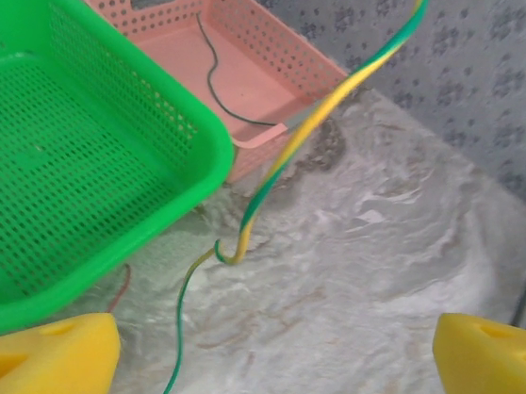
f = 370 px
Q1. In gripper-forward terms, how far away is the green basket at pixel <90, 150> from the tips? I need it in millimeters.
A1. 326

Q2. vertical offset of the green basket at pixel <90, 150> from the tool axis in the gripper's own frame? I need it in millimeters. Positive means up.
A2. -61

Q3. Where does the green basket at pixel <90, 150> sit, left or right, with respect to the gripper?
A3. left

